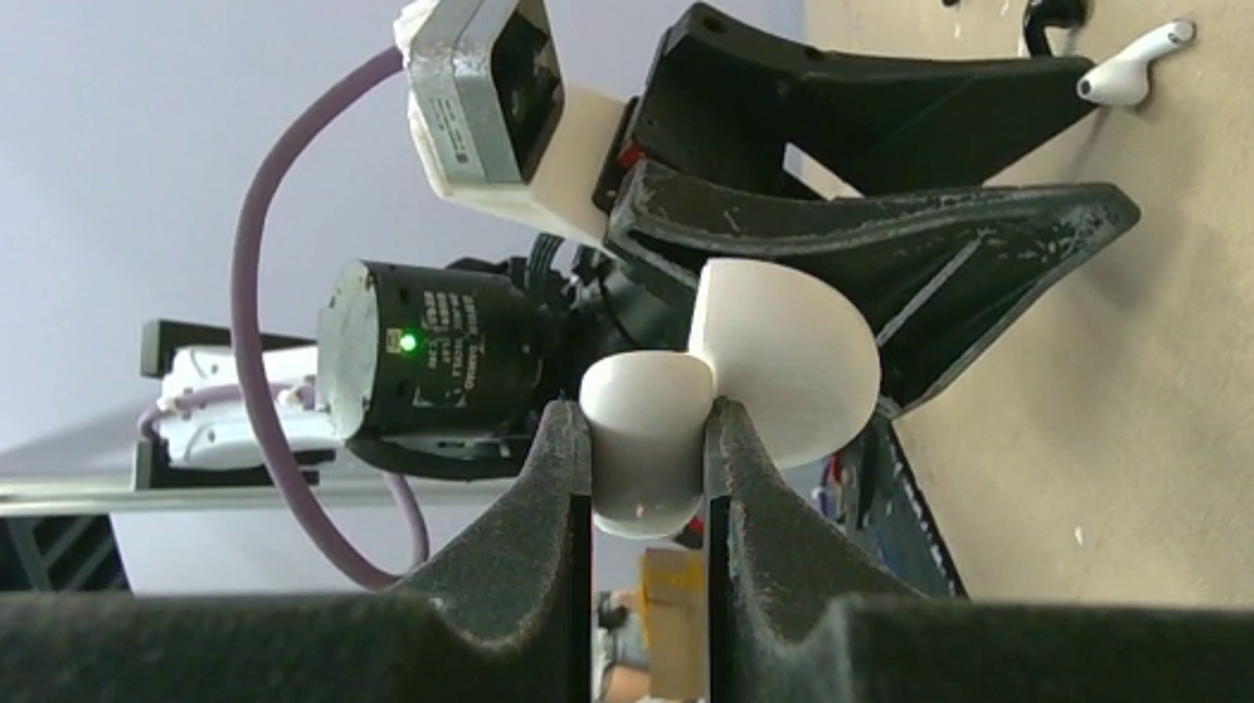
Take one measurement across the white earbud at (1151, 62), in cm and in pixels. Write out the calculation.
Real size ≈ 2.9 cm
Edge pixels: (1091, 102), (1193, 36)
Size in the image = sqrt((1193 - 1091)^2 + (102 - 36)^2) = 121 px
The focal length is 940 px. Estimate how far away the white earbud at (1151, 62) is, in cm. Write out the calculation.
Distance = focal length * real size / size in the image = 940 * 2.9 / 121 = 22.5 cm
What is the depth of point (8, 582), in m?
2.733
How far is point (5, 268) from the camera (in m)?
0.910
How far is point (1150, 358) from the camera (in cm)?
24.6
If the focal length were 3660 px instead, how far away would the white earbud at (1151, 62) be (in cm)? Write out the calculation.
Distance = focal length * real size / size in the image = 3660 * 2.9 / 121 = 87.7 cm
